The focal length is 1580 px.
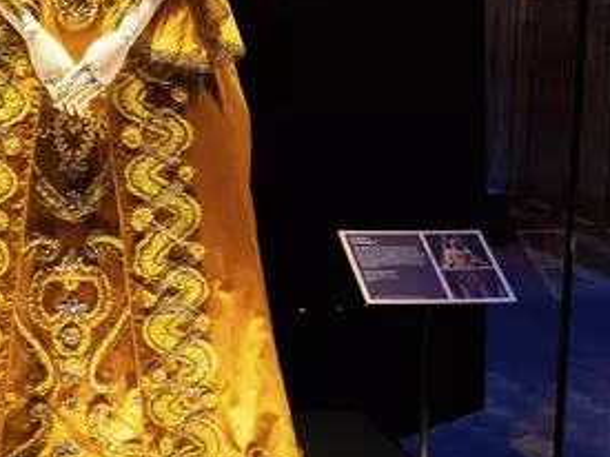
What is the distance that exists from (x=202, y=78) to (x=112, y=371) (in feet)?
1.95

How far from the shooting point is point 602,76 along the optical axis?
5.19 m

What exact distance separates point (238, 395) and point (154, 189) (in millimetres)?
427

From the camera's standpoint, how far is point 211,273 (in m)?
3.04

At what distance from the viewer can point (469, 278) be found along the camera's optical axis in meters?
2.86

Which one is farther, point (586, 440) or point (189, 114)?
point (586, 440)

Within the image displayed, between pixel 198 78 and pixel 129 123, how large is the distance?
0.16 metres

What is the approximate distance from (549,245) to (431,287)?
2.59ft

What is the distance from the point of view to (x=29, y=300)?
2977 millimetres

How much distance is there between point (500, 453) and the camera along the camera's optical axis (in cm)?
378

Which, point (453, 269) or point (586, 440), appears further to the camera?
point (586, 440)

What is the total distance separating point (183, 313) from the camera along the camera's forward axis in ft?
9.79

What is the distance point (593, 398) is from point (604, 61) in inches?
54.7

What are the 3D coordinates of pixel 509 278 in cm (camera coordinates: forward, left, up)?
(325, -42, -10)

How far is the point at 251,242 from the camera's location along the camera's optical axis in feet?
10.1

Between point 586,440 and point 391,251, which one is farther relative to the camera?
point 586,440

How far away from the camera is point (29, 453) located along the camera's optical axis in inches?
116

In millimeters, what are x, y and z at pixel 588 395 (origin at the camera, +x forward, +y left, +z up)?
(4231, -748, -441)

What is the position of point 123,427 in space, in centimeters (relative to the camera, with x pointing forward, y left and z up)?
(301, 35, -38)

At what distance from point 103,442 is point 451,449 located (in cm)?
111

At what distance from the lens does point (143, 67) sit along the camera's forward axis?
2968mm
